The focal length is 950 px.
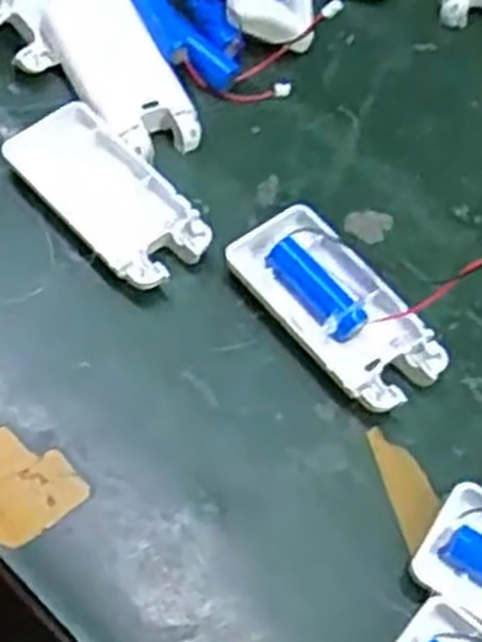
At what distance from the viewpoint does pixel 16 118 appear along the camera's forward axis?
42.7 cm

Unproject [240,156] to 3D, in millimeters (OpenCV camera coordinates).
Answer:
(-1, -75, 441)

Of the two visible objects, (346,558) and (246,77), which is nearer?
(346,558)

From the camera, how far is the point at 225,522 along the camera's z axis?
0.352 meters

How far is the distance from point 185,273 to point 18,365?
0.263ft

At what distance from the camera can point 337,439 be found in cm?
37.6

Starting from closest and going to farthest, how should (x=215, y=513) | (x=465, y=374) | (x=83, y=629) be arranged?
1. (x=83, y=629)
2. (x=215, y=513)
3. (x=465, y=374)

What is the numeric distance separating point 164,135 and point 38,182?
0.068 meters

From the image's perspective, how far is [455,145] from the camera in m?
0.459

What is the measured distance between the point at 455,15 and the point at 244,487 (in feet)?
0.898

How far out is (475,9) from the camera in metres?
0.495

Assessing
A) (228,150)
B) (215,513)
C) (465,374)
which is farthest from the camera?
(228,150)

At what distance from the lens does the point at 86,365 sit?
0.378m

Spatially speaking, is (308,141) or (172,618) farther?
(308,141)

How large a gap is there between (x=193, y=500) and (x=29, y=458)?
2.54 inches

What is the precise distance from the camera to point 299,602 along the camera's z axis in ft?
1.127

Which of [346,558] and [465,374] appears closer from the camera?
[346,558]

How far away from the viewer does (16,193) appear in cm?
40.7

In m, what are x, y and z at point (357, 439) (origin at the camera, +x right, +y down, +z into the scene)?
(0.046, 0.047, 0.377)

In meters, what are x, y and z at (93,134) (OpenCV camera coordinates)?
(-0.065, -0.082, 0.417)

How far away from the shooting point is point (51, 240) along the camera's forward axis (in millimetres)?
400

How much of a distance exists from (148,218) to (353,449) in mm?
128

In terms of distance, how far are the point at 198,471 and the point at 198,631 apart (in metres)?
0.060
